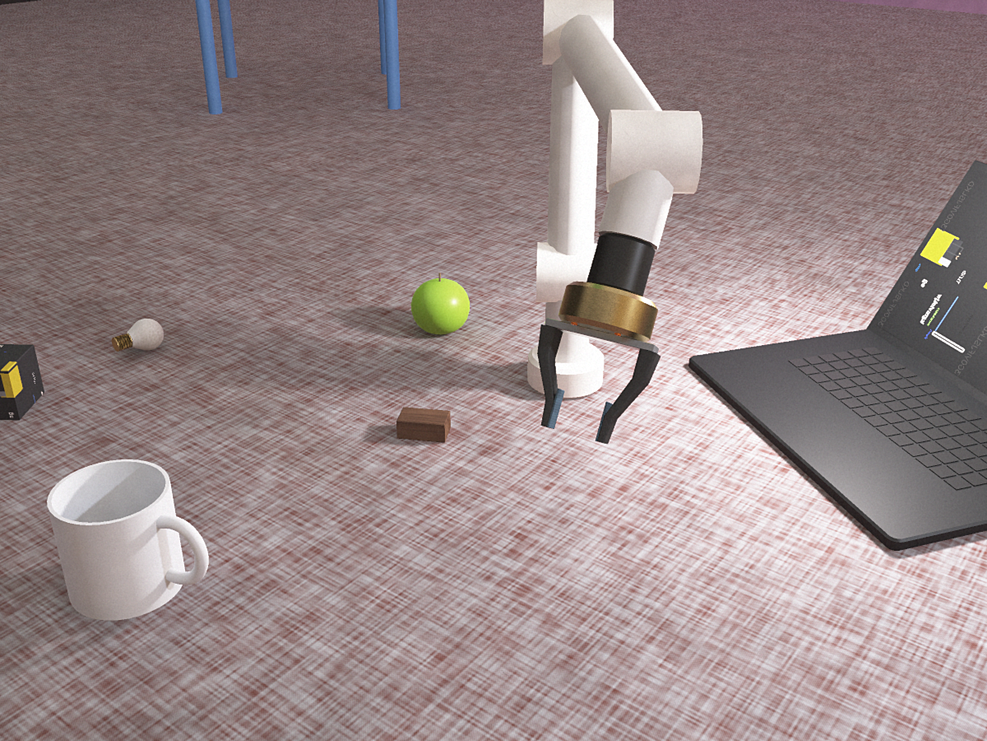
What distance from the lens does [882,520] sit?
85.1 centimetres

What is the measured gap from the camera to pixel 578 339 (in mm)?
1045

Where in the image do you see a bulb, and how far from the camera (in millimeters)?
(140, 336), 1134 millimeters

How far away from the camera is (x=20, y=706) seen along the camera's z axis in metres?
0.680

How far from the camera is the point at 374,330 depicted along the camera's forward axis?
120.7 cm

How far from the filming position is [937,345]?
1099 mm

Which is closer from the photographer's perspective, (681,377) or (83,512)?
(83,512)

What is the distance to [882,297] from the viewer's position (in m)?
1.302

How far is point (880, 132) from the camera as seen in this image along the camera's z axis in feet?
6.736

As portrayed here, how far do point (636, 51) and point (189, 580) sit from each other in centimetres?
241.2

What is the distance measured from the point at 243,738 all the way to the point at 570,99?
2.100ft

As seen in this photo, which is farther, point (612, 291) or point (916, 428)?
point (916, 428)

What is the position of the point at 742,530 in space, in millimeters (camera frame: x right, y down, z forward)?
(210, 135, 858)

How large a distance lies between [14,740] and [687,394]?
0.692 meters

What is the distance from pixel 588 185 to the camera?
100.0cm

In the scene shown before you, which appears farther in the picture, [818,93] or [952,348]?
[818,93]

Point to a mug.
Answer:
(125, 548)

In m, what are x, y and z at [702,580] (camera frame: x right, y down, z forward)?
(0.164, 0.165, 0.799)

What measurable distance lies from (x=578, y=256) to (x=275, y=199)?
0.791 m
